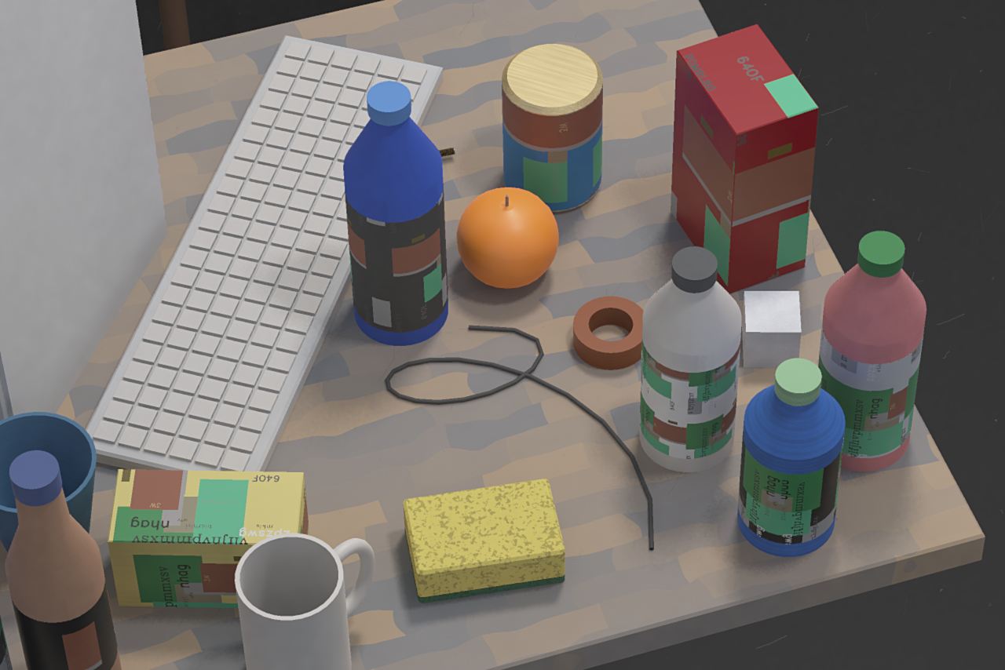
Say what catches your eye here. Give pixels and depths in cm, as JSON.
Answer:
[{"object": "keyboard", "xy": [252, 274], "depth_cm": 229.8}, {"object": "can", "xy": [553, 125], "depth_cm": 228.1}]

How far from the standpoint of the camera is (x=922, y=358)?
11.214ft

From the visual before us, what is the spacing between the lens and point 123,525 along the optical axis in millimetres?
2076

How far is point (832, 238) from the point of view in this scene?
11.602ft

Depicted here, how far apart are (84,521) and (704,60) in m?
0.54

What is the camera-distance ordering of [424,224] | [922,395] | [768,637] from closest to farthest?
[424,224]
[768,637]
[922,395]

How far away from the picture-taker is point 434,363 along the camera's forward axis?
2259 mm

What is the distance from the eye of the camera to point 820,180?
11.797ft

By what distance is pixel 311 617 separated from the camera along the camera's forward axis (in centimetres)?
198.8

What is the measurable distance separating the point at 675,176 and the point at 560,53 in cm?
12.4

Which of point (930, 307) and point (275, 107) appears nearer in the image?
point (275, 107)

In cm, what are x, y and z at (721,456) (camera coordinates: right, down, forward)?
(15.3, 8.5, 219.3)

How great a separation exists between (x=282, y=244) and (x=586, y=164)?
0.23 m

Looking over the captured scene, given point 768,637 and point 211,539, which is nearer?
point 211,539

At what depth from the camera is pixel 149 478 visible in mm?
2101

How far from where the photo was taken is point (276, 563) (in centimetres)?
204.7

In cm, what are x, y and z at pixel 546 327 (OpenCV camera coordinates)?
(3.2, -0.5, 228.0)

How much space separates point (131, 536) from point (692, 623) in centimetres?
37.9
